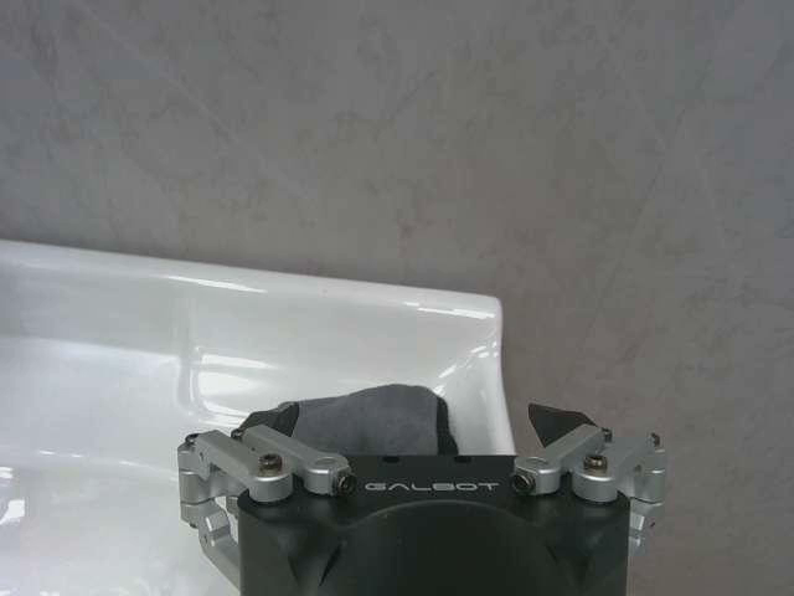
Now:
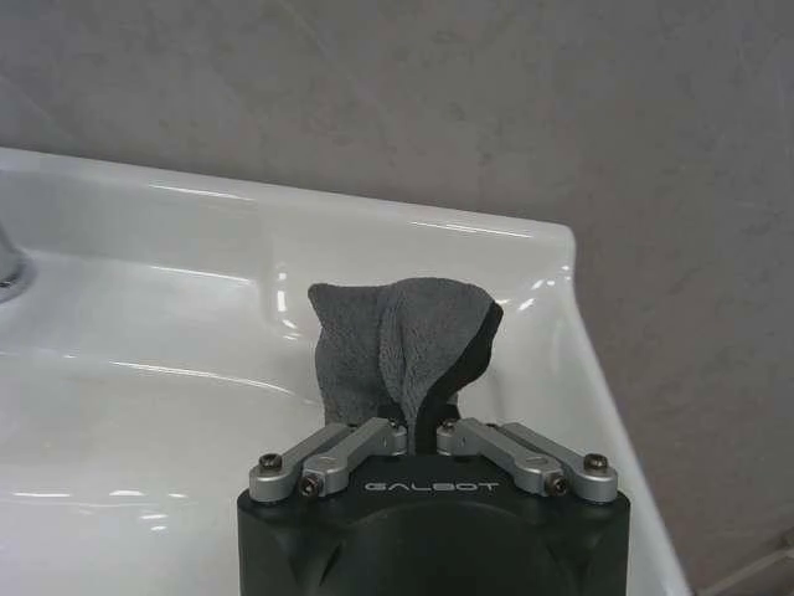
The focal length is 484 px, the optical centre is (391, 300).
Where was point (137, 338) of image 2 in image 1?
[42, 423]
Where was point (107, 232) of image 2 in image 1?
[27, 312]
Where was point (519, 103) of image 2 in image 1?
[433, 178]
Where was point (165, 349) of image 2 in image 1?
[70, 435]
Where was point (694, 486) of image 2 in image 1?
[684, 563]
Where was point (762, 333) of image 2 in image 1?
[727, 400]
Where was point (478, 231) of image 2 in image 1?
[401, 306]
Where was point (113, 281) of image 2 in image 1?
[31, 361]
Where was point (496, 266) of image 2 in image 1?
[422, 341]
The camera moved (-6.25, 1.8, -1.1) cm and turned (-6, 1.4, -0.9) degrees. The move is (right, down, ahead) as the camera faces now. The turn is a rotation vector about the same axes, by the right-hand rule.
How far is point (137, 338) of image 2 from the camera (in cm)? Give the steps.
Same point in image 1: (42, 423)
Lens distortion: small
Without the rotation = (42, 423) rotated by (6, -1.4, 0.9) degrees = (30, 366)
Disparity in x = 30 - 137 = -107 px
Pixels from centre = 30 - 391 = -361 px
Depth = (focal length * move right - pixels from centre * move ahead) / disparity = (484 * (-6.25) - (-361) * (-1.1)) / (-107) = (-3025 - 397.1) / (-107) = -3422.1 / (-107) = 32.0 cm
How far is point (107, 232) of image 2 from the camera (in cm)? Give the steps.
Same point in image 1: (27, 312)
Lens distortion: small
Without the rotation = (27, 312) rotated by (6, -1.4, 0.9) degrees = (7, 255)
Disparity in x = 7 - 107 = -100 px
Pixels from centre = 7 - 391 = -384 px
Depth = (focal length * move right - pixels from centre * move ahead) / disparity = (484 * (-6.25) - (-384) * (-1.1)) / (-100) = (-3025 - 422.4) / (-100) = -3447.4 / (-100) = 34.5 cm
